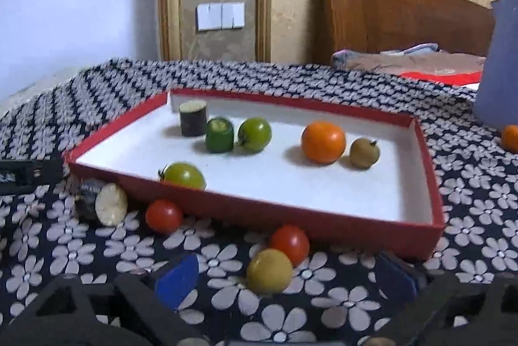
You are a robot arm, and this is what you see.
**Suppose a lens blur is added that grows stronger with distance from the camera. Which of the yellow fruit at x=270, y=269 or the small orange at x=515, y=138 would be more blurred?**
the small orange

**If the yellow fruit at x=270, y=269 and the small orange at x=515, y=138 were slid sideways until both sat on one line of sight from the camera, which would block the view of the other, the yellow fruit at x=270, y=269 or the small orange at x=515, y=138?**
the yellow fruit

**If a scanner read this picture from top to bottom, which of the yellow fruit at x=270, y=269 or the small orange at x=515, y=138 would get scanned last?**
the yellow fruit

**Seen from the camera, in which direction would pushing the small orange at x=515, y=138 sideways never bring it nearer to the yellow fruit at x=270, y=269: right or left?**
right

